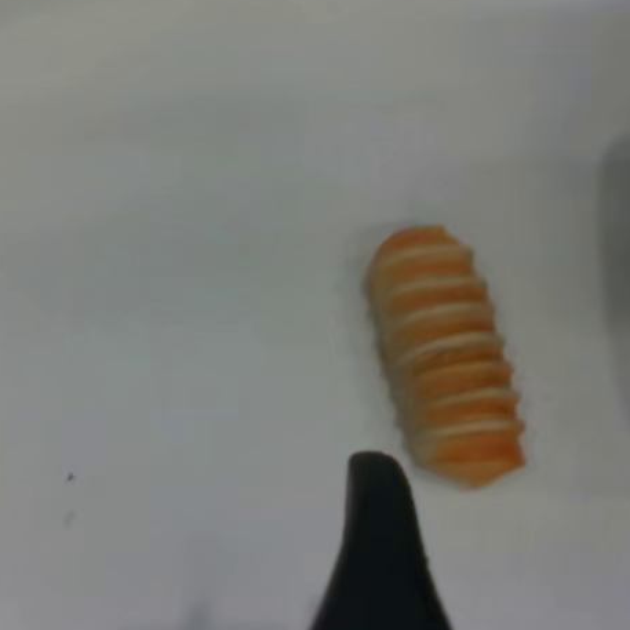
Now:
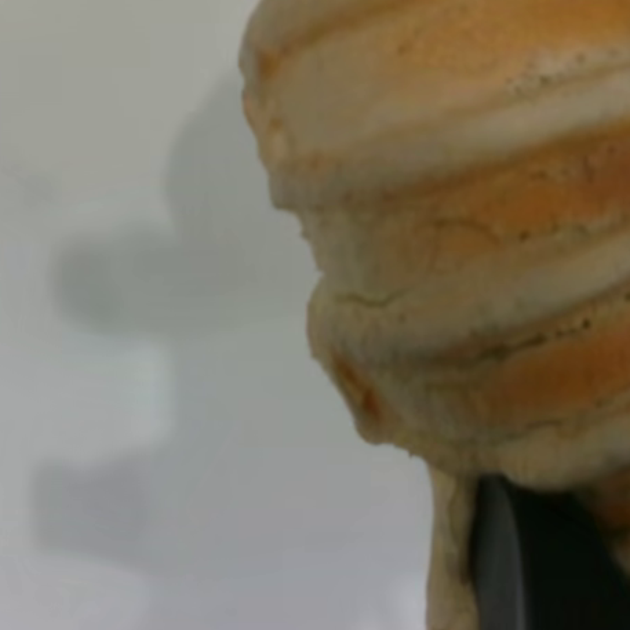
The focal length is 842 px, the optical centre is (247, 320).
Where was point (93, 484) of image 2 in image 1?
[280, 371]
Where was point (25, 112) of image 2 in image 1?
[272, 192]
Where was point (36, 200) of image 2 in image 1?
[271, 231]
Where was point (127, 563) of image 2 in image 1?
[293, 415]
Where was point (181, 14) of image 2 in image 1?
[352, 157]
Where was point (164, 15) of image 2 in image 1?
[344, 157]
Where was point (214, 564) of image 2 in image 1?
[340, 423]
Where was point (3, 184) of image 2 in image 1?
[256, 222]
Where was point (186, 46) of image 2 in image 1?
[353, 171]
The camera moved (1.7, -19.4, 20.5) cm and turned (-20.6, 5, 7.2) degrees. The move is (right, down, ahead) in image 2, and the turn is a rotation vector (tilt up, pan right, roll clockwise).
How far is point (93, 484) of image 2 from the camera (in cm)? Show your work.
In image 1: (280, 371)
Lens distortion: small
Without the rotation = (280, 371) rotated by (20.6, -5, -7.2) degrees = (192, 61)
Shift in y = 61 - 484 = -423 px
Pixels from centre = 61 - 320 = -259 px
Depth = (focal length × move down - pixels from centre × move ahead) / shift = (842 × (-19.4) - (-259) × 20.5) / (-423) = (-16334.8 - (-5309.5)) / (-423) = -11025.3 / (-423) = 26.1 cm
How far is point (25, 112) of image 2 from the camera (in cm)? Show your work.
In image 1: (272, 192)
Lens distortion: small
Without the rotation = (272, 192) rotated by (20.6, -5, -7.2) degrees = (157, -149)
Shift in y = -149 - 112 = -261 px
Pixels from centre = -149 - 320 = -469 px
Depth = (focal length × move down - pixels from centre × move ahead) / shift = (842 × (-19.4) - (-469) × 20.5) / (-261) = (-16334.8 - (-9614.5)) / (-261) = -6720.3 / (-261) = 25.7 cm
